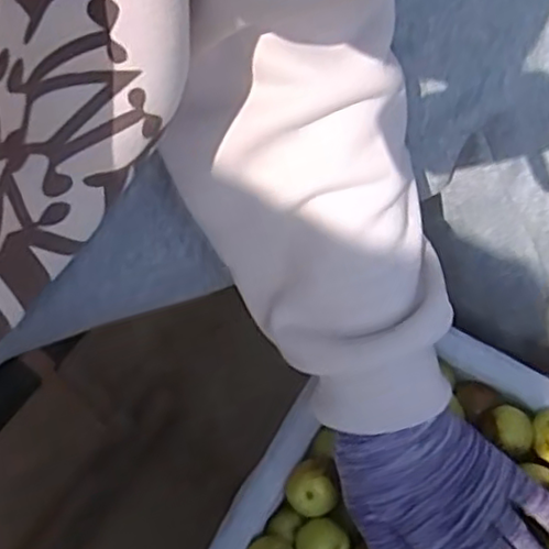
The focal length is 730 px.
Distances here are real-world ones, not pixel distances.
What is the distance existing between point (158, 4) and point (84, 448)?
1.737 feet

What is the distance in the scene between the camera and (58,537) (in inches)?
25.75

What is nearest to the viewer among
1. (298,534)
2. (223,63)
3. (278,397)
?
(223,63)

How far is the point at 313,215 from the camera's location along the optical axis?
14.59 inches

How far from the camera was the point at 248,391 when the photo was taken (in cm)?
72.7

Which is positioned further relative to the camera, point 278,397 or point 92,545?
point 278,397

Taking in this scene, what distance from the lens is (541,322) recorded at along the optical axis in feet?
1.88

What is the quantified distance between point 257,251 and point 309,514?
0.18 m

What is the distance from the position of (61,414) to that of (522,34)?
1.702 feet

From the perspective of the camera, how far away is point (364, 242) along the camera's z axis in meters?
0.38

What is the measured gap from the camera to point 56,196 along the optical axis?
0.909 ft

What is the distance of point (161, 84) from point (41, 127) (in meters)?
0.04

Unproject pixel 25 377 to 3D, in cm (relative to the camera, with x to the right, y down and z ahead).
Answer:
(-15.1, 6.3, 45.9)

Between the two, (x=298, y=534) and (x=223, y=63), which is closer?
(x=223, y=63)

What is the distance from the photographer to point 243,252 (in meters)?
0.40

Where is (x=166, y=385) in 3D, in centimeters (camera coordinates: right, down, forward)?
(-10.4, 10.9, 73.1)

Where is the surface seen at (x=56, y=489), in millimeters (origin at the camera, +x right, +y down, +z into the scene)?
(-193, 192, 673)

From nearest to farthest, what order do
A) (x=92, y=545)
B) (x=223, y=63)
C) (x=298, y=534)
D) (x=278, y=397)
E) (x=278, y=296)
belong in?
(x=223, y=63), (x=278, y=296), (x=298, y=534), (x=92, y=545), (x=278, y=397)

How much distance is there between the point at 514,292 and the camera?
0.55 meters

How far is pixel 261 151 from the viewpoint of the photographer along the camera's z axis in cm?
35.6

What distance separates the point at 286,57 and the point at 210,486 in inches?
18.39

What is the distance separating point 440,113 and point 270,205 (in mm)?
136
